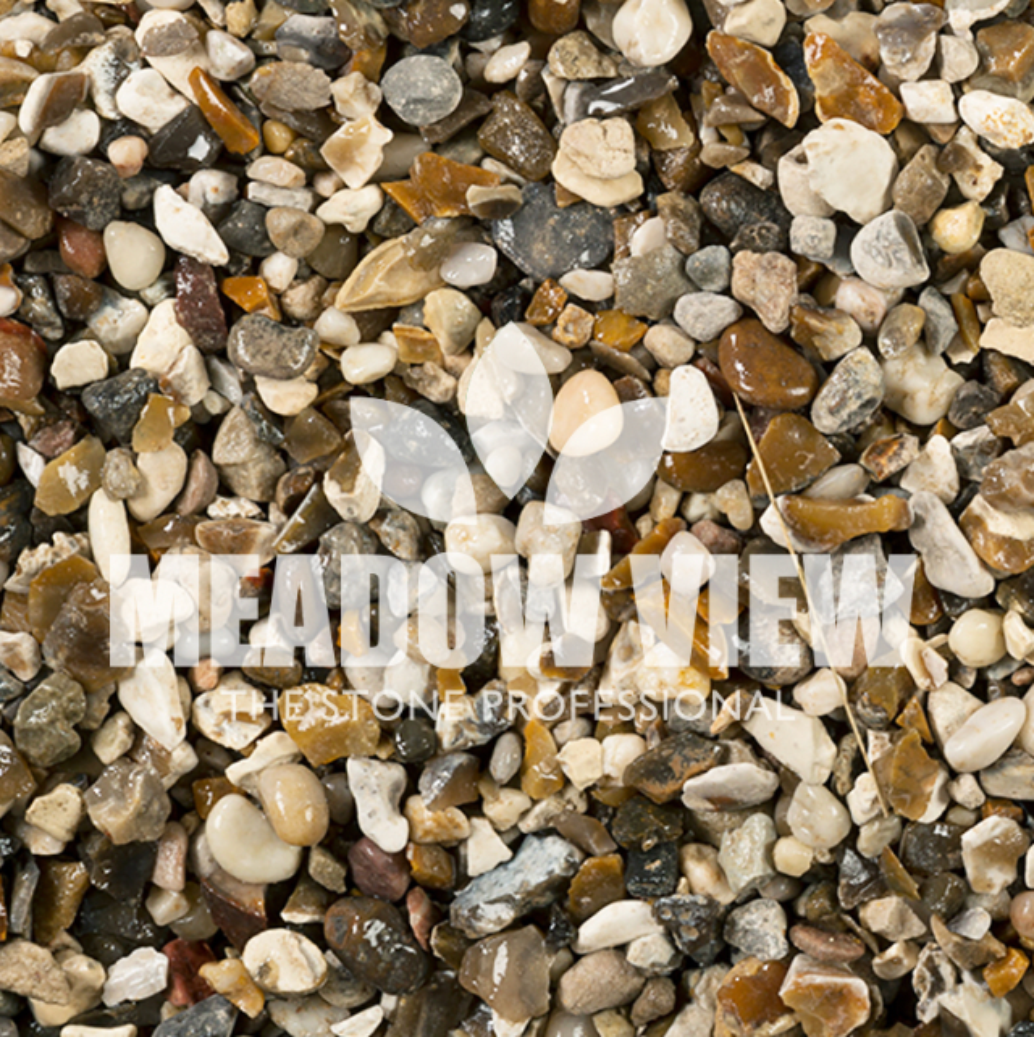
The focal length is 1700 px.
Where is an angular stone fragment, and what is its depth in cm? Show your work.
Pixel: (514, 885)
Opposite edges: (456, 926), (572, 847)
Apparent span = √((572 - 456)² + (926 - 847)²) = 140 px
Actual span ≈ 2.2 cm
Distance from the camera = focal length · actual span / apparent span = 1700 · 2.2 / 140 = 26.7 cm
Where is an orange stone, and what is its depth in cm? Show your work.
Pixel: (438, 186)
Opposite edges: (390, 196), (498, 176)
Apparent span = √((498 - 390)² + (196 - 176)²) = 110 px
Actual span ≈ 1.7 cm
Distance from the camera = focal length · actual span / apparent span = 1700 · 1.7 / 110 = 26.3 cm
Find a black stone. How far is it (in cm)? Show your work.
Pixel: (554, 235)
Opposite edges: (491, 230), (613, 239)
Apparent span = √((613 - 491)² + (239 - 230)²) = 122 px
Actual span ≈ 1.9 cm
Distance from the camera = focal length · actual span / apparent span = 1700 · 1.9 / 122 = 26.5 cm
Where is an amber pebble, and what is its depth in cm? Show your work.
Pixel: (844, 519)
Opposite edges: (786, 520), (910, 516)
Apparent span = √((910 - 786)² + (520 - 516)²) = 124 px
Actual span ≈ 1.9 cm
Distance from the camera = focal length · actual span / apparent span = 1700 · 1.9 / 124 = 26.0 cm
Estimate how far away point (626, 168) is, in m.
0.261
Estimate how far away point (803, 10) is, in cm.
25.9
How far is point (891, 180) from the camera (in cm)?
25.6
